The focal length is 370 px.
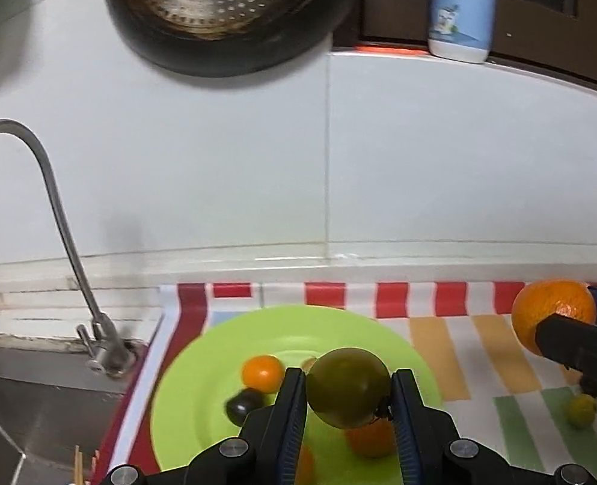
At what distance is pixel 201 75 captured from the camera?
0.285 metres

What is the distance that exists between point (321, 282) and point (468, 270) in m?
0.156

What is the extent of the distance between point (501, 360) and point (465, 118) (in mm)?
226

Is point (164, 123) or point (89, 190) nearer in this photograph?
point (164, 123)

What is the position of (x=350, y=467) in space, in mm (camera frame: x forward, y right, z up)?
(209, 31, -148)

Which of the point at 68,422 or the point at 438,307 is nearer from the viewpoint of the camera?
the point at 68,422

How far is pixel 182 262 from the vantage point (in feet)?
1.235

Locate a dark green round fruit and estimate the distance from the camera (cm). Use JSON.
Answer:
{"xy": [345, 387], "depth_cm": 10.4}

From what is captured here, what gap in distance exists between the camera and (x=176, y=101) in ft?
0.987

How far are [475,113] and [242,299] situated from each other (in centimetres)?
28.8

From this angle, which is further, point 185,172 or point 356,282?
point 356,282

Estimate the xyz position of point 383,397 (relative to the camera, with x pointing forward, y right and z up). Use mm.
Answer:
(106, 26, -48)

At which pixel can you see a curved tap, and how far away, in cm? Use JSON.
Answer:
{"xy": [53, 192], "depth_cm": 23.9}

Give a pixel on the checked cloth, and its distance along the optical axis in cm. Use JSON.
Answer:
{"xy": [448, 351], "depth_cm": 30.4}

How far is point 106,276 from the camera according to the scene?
1.233 ft

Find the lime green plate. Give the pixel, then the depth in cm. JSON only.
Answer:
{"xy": [196, 407], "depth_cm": 25.5}

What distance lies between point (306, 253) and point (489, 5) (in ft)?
1.003

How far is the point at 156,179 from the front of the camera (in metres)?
0.337

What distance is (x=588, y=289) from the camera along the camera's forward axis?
126 mm

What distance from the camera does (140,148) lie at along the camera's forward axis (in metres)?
0.322

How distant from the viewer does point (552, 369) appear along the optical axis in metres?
0.268

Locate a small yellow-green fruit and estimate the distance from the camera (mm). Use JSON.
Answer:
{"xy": [581, 408], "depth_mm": 203}
